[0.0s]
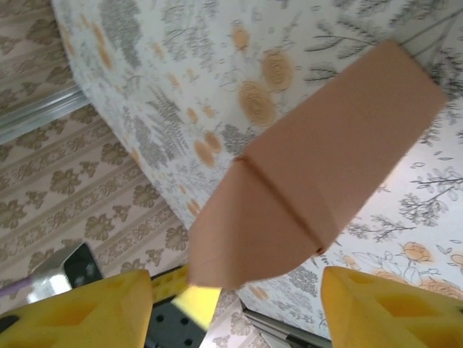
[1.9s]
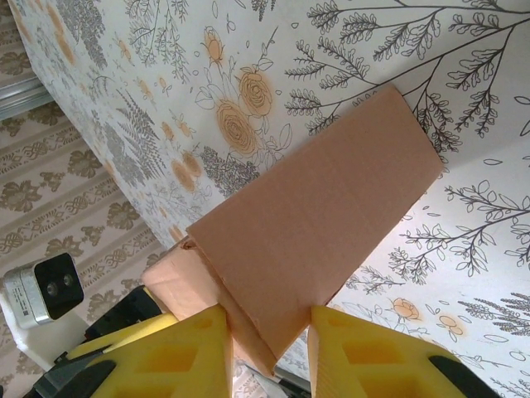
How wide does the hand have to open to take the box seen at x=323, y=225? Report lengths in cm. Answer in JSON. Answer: {"estimate_cm": 4.2}
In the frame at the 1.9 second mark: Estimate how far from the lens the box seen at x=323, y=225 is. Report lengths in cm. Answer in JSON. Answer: {"estimate_cm": 10.1}
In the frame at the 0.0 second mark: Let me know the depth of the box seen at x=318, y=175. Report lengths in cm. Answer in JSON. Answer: {"estimate_cm": 9.2}
